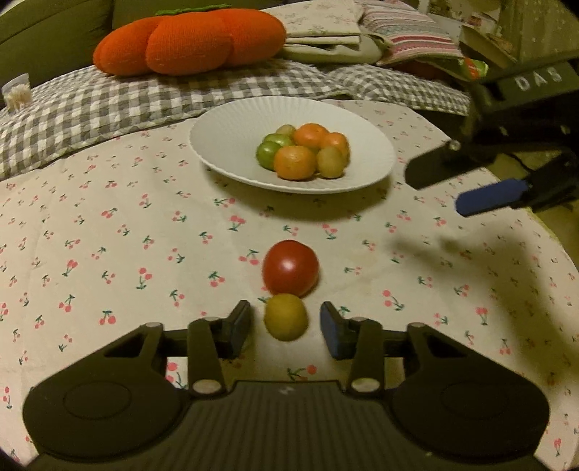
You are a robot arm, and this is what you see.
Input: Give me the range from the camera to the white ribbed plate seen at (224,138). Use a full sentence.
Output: The white ribbed plate seen at (224,138) is at a depth of 26.9 cm.
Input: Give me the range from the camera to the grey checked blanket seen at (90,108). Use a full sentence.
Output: The grey checked blanket seen at (90,108) is at a depth of 27.5 cm.
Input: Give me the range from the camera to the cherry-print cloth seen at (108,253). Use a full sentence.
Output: The cherry-print cloth seen at (108,253) is at a depth of 18.5 cm.
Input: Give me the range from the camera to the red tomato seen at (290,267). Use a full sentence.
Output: The red tomato seen at (290,267) is at a depth of 16.3 cm.
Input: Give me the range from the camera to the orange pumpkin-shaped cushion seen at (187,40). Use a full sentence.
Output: The orange pumpkin-shaped cushion seen at (187,40) is at a depth of 27.6 cm.
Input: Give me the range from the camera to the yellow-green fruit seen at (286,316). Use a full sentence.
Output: The yellow-green fruit seen at (286,316) is at a depth of 14.7 cm.
